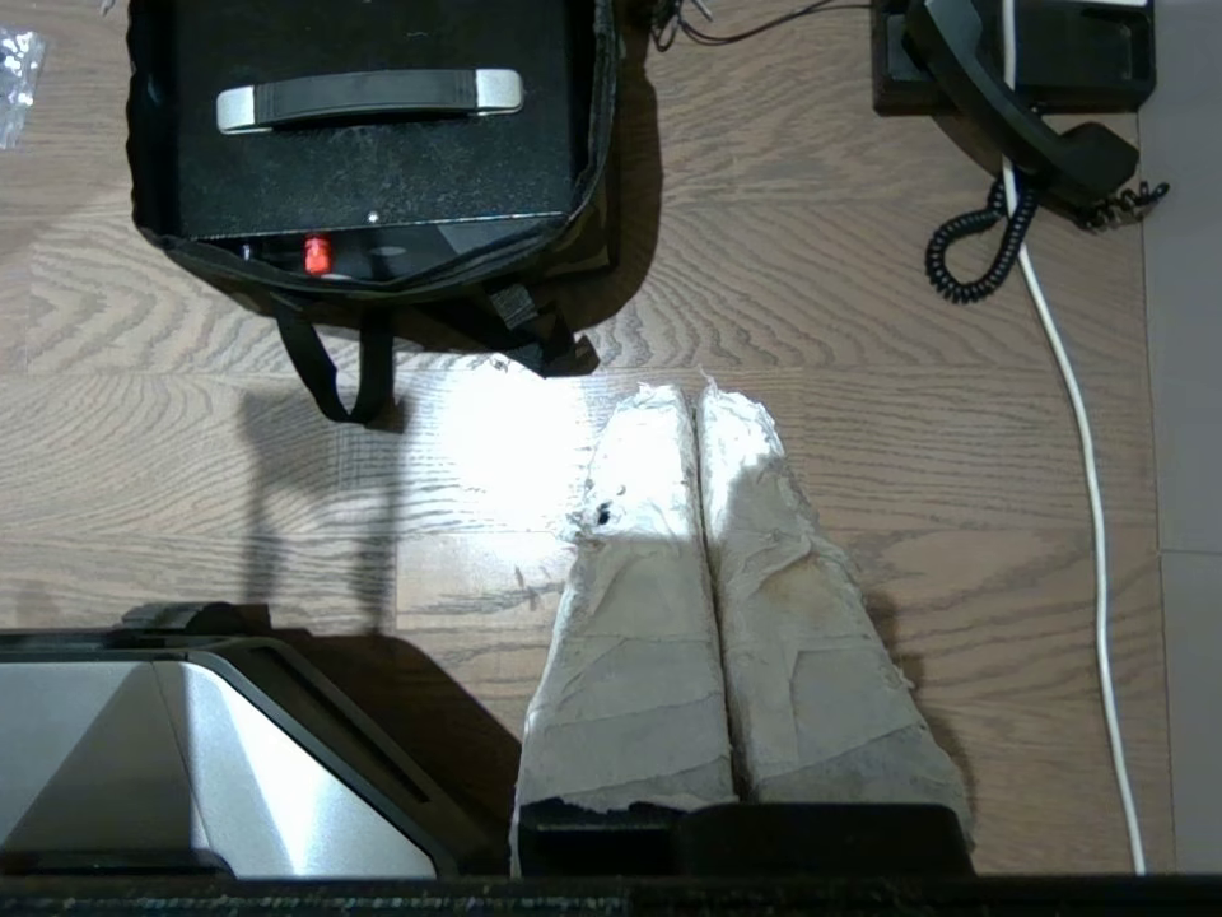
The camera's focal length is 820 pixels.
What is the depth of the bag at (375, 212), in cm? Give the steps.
Actual size ~ 30.9 cm
Opposite edges: (134, 212), (614, 212)
Apparent size = 614 - 134 = 480 px
Distance = focal length * actual size / apparent size = 820 * 30.9 / 480 = 52.8 cm
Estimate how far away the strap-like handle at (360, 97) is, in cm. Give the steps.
Actual size ~ 19.9 cm
Opposite edges: (217, 108), (521, 85)
Apparent size = sqrt((521 - 217)**2 + (108 - 85)**2) = 305 px
Distance = focal length * actual size / apparent size = 820 * 19.9 / 305 = 53.5 cm
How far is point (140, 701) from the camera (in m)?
0.40
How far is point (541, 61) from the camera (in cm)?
53.5
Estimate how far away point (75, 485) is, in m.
0.68
